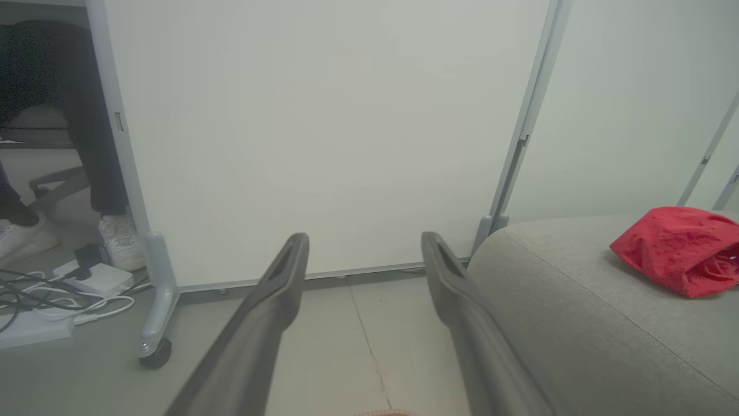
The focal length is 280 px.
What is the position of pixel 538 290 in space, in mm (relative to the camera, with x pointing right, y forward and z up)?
(294, 482, -154)

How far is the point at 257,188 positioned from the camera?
2.121ft

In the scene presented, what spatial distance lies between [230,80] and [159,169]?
0.758 feet

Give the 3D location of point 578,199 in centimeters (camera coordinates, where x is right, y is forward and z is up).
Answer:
(78.9, 104.4, 0.4)

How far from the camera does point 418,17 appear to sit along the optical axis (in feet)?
1.96

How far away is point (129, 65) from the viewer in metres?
0.48

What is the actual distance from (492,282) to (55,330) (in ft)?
3.20

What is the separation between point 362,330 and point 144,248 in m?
0.55

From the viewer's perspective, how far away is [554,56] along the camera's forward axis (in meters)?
0.75

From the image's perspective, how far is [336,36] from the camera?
564 mm

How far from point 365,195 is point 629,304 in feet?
1.79

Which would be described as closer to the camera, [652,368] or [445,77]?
[652,368]

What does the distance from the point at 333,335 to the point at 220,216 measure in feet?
1.29

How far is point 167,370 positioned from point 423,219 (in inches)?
27.92

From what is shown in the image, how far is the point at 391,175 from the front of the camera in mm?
747

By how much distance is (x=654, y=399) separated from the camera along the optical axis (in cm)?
31.6

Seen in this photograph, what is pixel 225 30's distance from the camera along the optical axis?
1.647ft

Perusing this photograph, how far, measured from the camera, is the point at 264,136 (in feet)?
1.98

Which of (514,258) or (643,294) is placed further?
(514,258)

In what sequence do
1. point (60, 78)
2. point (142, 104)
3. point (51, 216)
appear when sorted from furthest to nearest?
point (51, 216)
point (60, 78)
point (142, 104)

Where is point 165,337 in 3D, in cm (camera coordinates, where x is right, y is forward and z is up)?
(-47.3, 64.7, -31.9)

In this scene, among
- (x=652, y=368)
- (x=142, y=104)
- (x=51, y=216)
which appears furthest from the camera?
(x=51, y=216)
